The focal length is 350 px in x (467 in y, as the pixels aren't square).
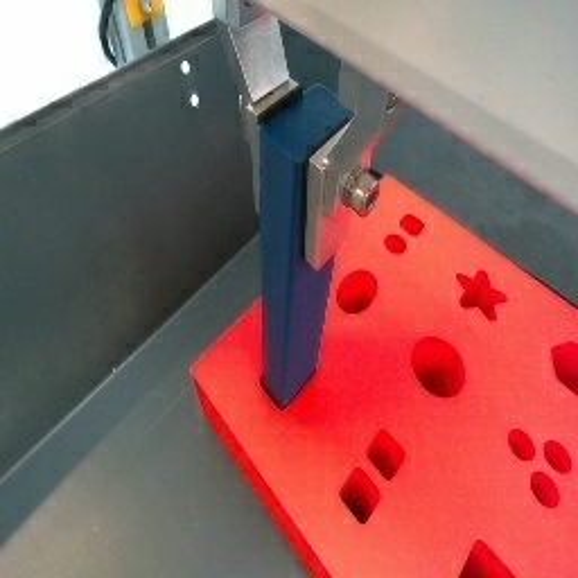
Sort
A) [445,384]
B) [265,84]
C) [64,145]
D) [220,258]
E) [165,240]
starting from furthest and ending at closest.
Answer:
[220,258], [165,240], [445,384], [64,145], [265,84]

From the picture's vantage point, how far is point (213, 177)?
0.312 metres

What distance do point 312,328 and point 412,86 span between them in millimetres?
130

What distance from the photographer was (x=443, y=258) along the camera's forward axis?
0.931 ft

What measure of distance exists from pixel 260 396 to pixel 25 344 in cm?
16.3

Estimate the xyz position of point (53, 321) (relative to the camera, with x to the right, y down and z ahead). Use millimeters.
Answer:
(-162, 17, 247)

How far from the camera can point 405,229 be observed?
1.035 ft

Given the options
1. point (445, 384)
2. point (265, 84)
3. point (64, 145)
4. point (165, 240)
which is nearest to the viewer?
point (265, 84)

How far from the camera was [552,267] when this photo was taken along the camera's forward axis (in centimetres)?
32.5

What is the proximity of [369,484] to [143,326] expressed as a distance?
203mm

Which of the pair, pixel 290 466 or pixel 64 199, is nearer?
pixel 290 466

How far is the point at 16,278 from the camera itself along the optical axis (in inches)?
8.87

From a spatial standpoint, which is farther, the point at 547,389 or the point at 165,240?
the point at 165,240

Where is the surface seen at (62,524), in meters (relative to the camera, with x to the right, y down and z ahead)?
(-0.148, 0.119, 0.235)

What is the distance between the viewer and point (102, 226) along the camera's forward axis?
256 mm

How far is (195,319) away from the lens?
1.034 ft

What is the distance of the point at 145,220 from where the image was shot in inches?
10.94

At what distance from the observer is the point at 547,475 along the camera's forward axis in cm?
20.2

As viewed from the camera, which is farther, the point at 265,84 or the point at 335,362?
the point at 335,362

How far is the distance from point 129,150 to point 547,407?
0.313 metres

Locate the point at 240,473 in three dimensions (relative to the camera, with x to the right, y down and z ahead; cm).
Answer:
(-3.0, 9.9, 25.2)

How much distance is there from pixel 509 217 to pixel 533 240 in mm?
27

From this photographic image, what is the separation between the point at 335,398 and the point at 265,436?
0.048 m
